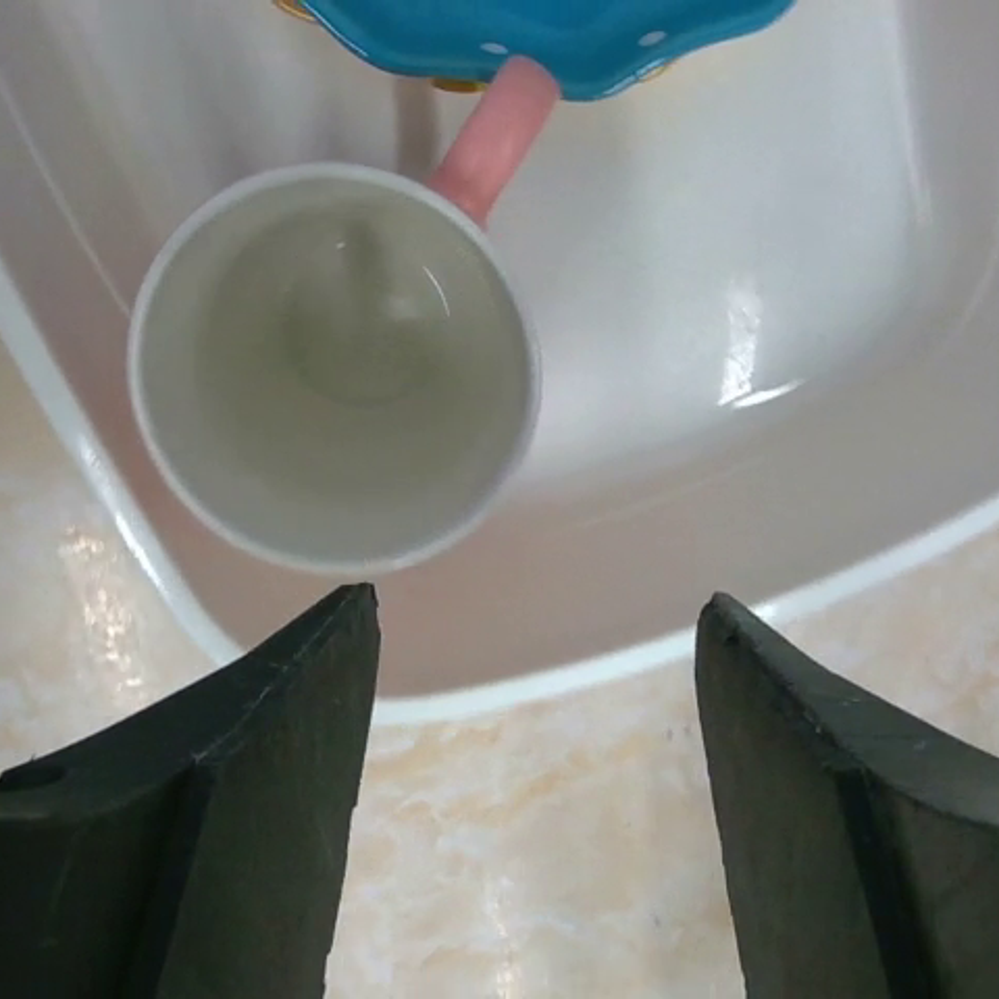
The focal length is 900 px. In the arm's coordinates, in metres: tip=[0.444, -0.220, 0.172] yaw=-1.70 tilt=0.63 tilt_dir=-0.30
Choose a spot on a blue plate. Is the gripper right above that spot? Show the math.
Blue plate: pixel (602, 42)
Where the gripper would land: (472, 445)
Offset right in the image ~ 0.031 m
Offset up in the image ~ 0.111 m
Image right, in the arm's axes = (cos(yaw), sin(yaw)) = (cos(-1.70), sin(-1.70)) = (-0.129, -0.992)
Image up, in the arm's axes = (-sin(yaw), cos(yaw)) = (0.992, -0.129)
Move = offset right * image right + offset up * image up = 0.031 * (-0.129, -0.992) + 0.111 * (0.992, -0.129) = (0.106, -0.045) m
Target = tip + move = (0.444, -0.220) + (0.106, -0.045) = (0.550, -0.265) m
Distance to move = sqrt(0.106**2 + (-0.045)**2) = 0.115 m
Lined up (within 0.02 m)? 0.115 >= 0.02, so no
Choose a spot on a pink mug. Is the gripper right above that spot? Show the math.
Pink mug: pixel (334, 352)
Where the gripper would land: (472, 445)
Offset right in the image ~ -0.042 m
Offset up in the image ~ 0.031 m
Image right, in the arm's axes = (cos(yaw), sin(yaw)) = (cos(-1.70), sin(-1.70)) = (-0.129, -0.992)
Image up, in the arm's axes = (-sin(yaw), cos(yaw)) = (0.992, -0.129)
Move = offset right * image right + offset up * image up = -0.042 * (-0.129, -0.992) + 0.031 * (0.992, -0.129) = (0.036, 0.038) m
Target = tip + move = (0.444, -0.220) + (0.036, 0.038) = (0.480, -0.182) m
Distance to move = sqrt(0.036**2 + 0.038**2) = 0.052 m
Lined up (within 0.02 m)? 0.052 >= 0.02, so no
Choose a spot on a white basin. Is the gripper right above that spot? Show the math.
White basin: pixel (854, 244)
Where the gripper would land: (472, 445)
Offset right in the image ~ 0.123 m
Offset up in the image ~ 0.064 m
Image right, in the arm's axes = (cos(yaw), sin(yaw)) = (cos(-1.70), sin(-1.70)) = (-0.129, -0.992)
Image up, in the arm's axes = (-sin(yaw), cos(yaw)) = (0.992, -0.129)
Move = offset right * image right + offset up * image up = 0.123 * (-0.129, -0.992) + 0.064 * (0.992, -0.129) = (0.048, -0.130) m
Target = tip + move = (0.444, -0.220) + (0.048, -0.130) = (0.492, -0.350) m
Distance to move = sqrt(0.048**2 + (-0.130)**2) = 0.139 m
Lined up (within 0.02 m)? 0.139 >= 0.02, so no
